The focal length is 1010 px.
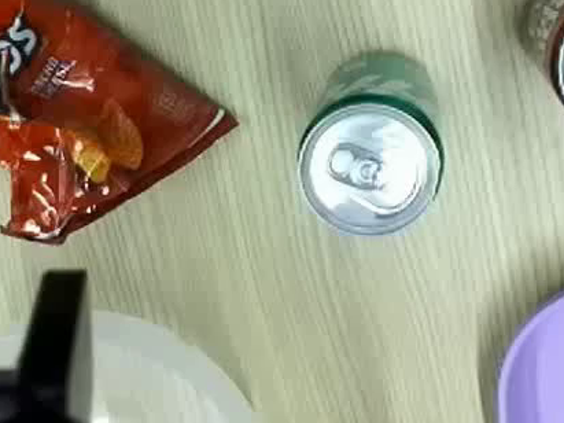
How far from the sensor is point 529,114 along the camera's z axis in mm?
487

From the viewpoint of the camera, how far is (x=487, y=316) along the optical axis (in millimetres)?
519

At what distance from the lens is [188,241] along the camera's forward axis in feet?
1.715

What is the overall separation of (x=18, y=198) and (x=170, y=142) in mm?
77

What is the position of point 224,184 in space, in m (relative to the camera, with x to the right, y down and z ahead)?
(-0.030, -0.014, 0.511)

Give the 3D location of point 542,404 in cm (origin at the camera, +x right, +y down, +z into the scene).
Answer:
(13.1, 9.8, 53.0)

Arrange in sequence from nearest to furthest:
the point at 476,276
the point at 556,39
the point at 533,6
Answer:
the point at 556,39
the point at 533,6
the point at 476,276

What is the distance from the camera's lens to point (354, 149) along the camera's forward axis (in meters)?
0.388

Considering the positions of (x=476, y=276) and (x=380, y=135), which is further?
(x=476, y=276)

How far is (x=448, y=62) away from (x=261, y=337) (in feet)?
0.561

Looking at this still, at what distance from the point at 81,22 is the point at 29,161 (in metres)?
0.069

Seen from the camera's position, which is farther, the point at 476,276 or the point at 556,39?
the point at 476,276

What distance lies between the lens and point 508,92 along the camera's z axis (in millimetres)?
484

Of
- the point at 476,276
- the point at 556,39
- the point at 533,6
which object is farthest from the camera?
the point at 476,276

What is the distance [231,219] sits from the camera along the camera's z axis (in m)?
0.517

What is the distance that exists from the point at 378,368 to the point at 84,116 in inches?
7.99

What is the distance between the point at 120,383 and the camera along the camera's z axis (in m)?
0.546

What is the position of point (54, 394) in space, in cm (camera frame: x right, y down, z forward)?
(-2.8, 2.3, 12.2)

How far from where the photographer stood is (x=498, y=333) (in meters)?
0.521

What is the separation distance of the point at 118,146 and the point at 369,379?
0.602 feet

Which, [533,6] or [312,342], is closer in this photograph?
[533,6]

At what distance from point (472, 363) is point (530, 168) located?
10.6cm

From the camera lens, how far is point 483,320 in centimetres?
52.0
